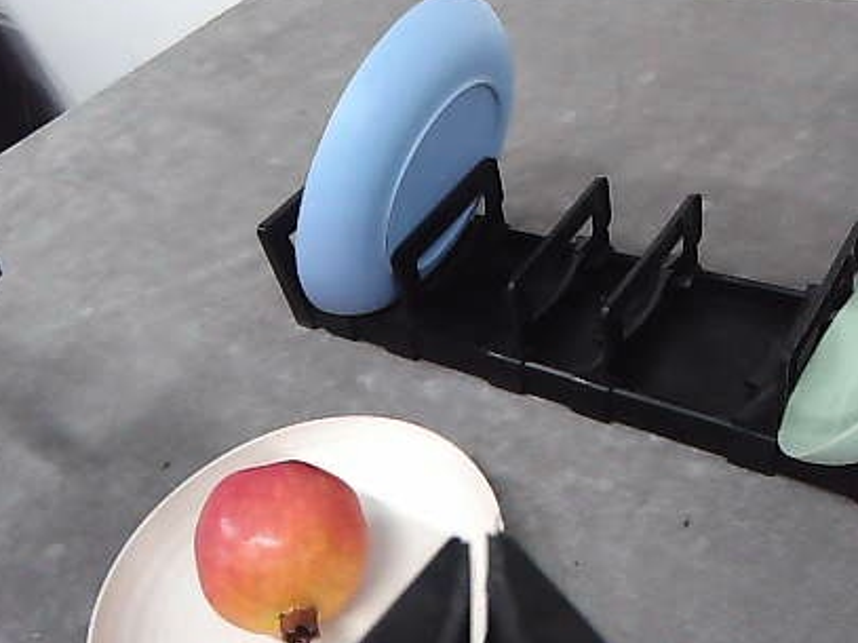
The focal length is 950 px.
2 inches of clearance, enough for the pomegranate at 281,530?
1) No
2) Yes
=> 1
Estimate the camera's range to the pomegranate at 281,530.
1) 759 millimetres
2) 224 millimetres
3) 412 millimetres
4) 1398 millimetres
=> 3
